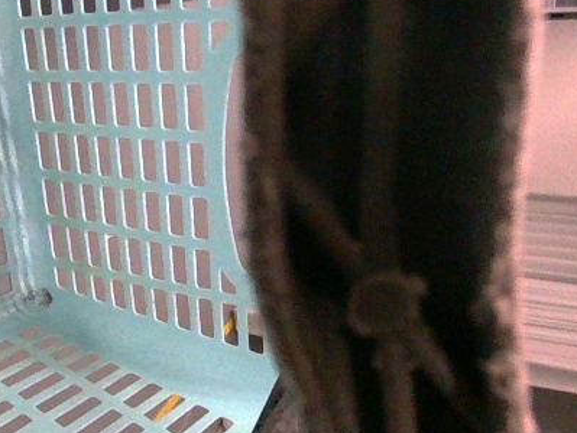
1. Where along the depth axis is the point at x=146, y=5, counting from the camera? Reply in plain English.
In this image, the depth of the point at x=146, y=5 is roughly 0.261m.
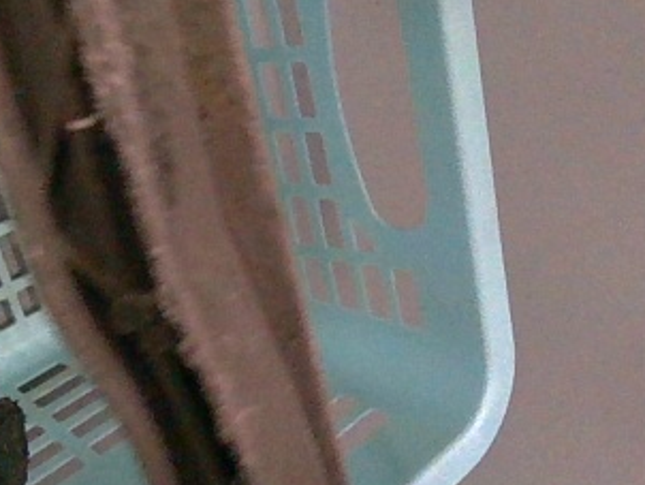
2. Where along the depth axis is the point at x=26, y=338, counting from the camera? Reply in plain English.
In this image, the depth of the point at x=26, y=338 is roughly 0.380m.
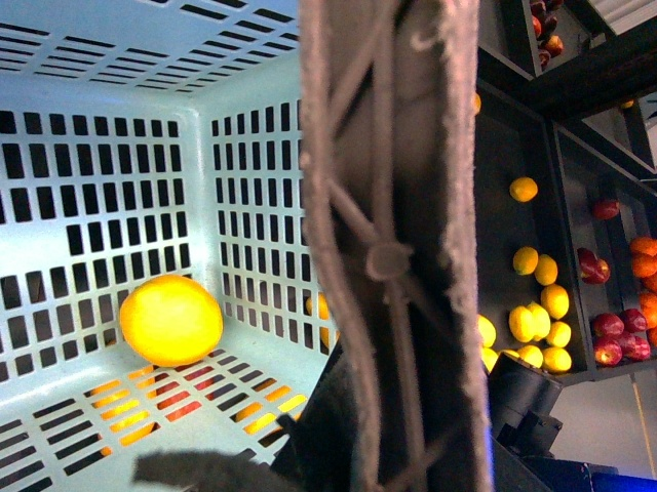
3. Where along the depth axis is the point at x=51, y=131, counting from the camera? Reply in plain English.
In this image, the depth of the point at x=51, y=131 is roughly 0.264m.
